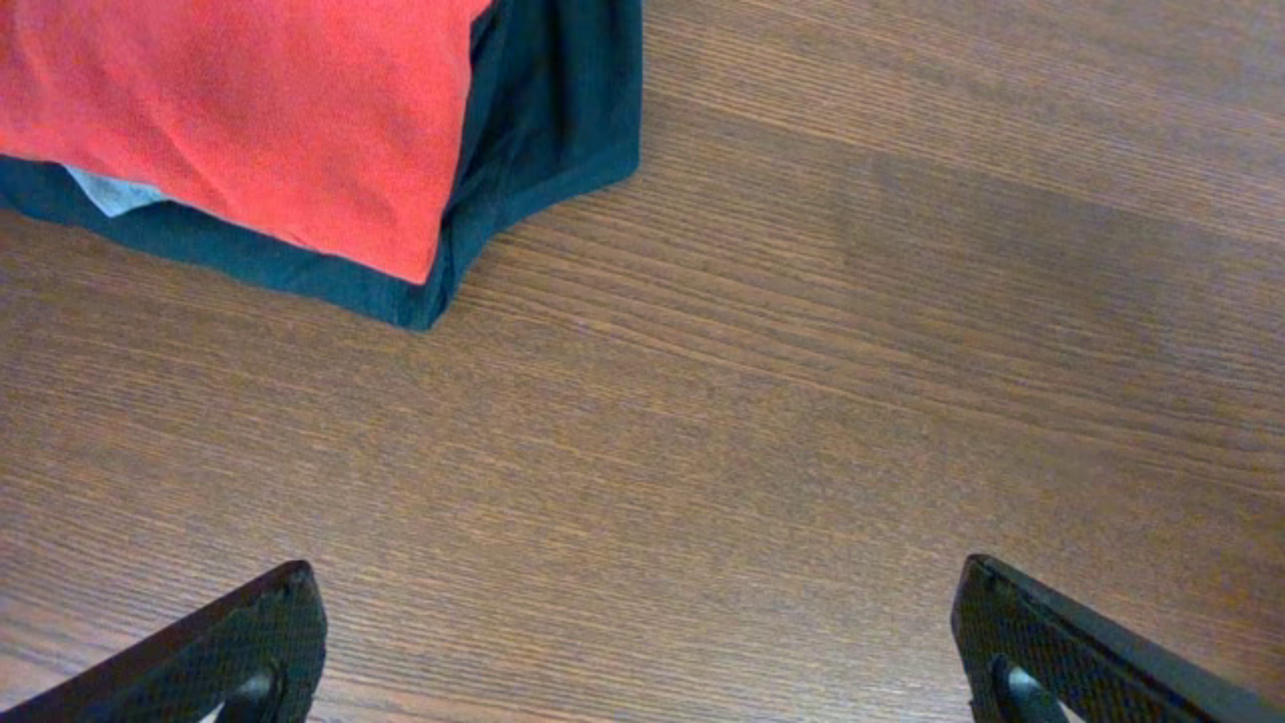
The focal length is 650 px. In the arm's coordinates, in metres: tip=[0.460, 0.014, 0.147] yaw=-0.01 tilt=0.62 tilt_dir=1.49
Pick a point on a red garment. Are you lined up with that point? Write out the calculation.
Red garment: pixel (274, 107)
Going straight down, the gripper lands at: (620, 515)
Offset right in the image ≈ -0.089 m
Offset up in the image ≈ 0.105 m
Image right, in the arm's axes = (cos(yaw), sin(yaw)) = (cos(-0.01), sin(-0.01)) = (1.000, -0.010)
Image up, in the arm's axes = (-sin(yaw), cos(yaw)) = (0.010, 1.000)
Move = offset right × image right + offset up × image up = -0.089 × (1.000, -0.010) + 0.105 × (0.010, 1.000) = (-0.088, 0.106) m
Target = tip + move = (0.460, 0.014) + (-0.088, 0.106) = (0.372, 0.120) m
Distance to move = √((-0.088)² + 0.106²) = 0.138 m
Lined up (within 0.02 m)? 0.138 ≥ 0.02, so no
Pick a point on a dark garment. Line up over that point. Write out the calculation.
Dark garment: pixel (555, 91)
Going straight down, the gripper lands at: (620, 515)
Offset right in the image ≈ -0.028 m
Offset up in the image ≈ 0.162 m
Image right, in the arm's axes = (cos(yaw), sin(yaw)) = (cos(-0.01), sin(-0.01)) = (1.000, -0.010)
Image up, in the arm's axes = (-sin(yaw), cos(yaw)) = (0.010, 1.000)
Move = offset right × image right + offset up × image up = -0.028 × (1.000, -0.010) + 0.162 × (0.010, 1.000) = (-0.026, 0.162) m
Target = tip + move = (0.460, 0.014) + (-0.026, 0.162) = (0.434, 0.176) m
Distance to move = √((-0.026)² + 0.162²) = 0.164 m
Lined up before moving (within 0.02 m)? 0.164 ≥ 0.02, so no
